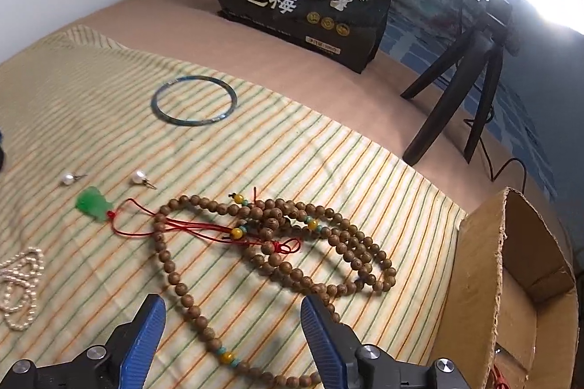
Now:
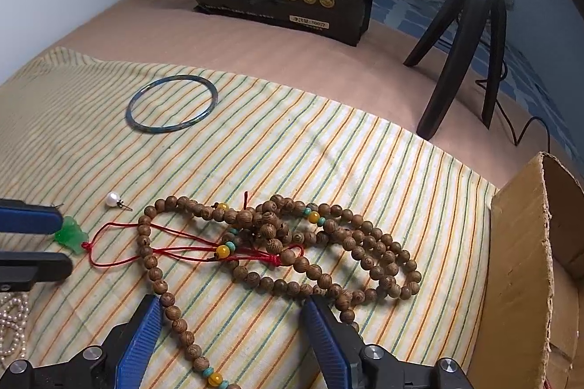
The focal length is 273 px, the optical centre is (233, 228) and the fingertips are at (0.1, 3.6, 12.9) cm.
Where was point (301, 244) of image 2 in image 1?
[298, 237]
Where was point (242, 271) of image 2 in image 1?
[250, 251]
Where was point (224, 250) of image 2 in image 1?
[238, 232]
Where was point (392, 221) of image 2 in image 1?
[373, 227]
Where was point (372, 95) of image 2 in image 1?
[369, 120]
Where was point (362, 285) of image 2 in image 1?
[345, 275]
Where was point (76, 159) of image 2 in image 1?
[100, 136]
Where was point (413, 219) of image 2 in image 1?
[391, 228]
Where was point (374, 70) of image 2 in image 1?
[374, 98]
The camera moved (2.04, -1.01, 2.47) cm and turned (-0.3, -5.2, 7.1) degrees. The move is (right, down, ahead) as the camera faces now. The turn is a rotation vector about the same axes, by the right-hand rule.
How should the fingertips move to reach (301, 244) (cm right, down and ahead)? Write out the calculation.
Same point in image 1: (298, 237)
Lens distortion: small
With the camera's turn undone = (298, 237) rotated by (0.3, 5.2, -7.1) degrees = (325, 226)
Parallax in x = 325 − 301 = 24 px
Pixels from centre = 325 − 233 = 92 px
Depth = (focal length × move right − pixels from centre × move ahead) ÷ parallax = (273 × 2.04 − 92 × 2.47) ÷ 24 = (556.92 − 227.24) ÷ 24 = 329.68 ÷ 24 = 13.7 cm
Right of the camera = (x − centre x) × depth ÷ focal length = (301 − 233) × 13.7 ÷ 273 = 3.4 cm
Down from the camera = (y − centre y) × depth ÷ focal length = (244 − 228) × 13.7 ÷ 273 = 0.8 cm
Offset = (right, down, depth) − fingertips = (3.4, 0.8, 13.7) − (0.1, 3.6, 12.9) = (3.3, -2.8, 0.8) cm
Between the fingers? no
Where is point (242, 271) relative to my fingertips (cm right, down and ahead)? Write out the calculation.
Same point in image 1: (250, 251)
Lens distortion: small
With the camera's turn undone = (250, 251) rotated by (0.3, 5.2, -7.1) degrees = (278, 246)
Parallax in x = 278 − 242 = 36 px
Pixels from centre = 278 − 233 = 45 px
Depth = (focal length × move right − pixels from centre × move ahead) ÷ parallax = (273 × 2.04 − 45 × 2.47) ÷ 36 = (556.92 − 111.15) ÷ 36 = 445.77 ÷ 36 = 12.4 cm
Right of the camera = (x − centre x) × depth ÷ focal length = (242 − 233) × 12.4 ÷ 273 = 0.4 cm
Down from the camera = (y − centre y) × depth ÷ focal length = (271 − 228) × 12.4 ÷ 273 = 2.0 cm
Offset = (right, down, depth) − fingertips = (0.4, 2.0, 12.4) − (0.1, 3.6, 12.9) = (0.3, -1.6, -0.5) cm
Between the fingers? maybe
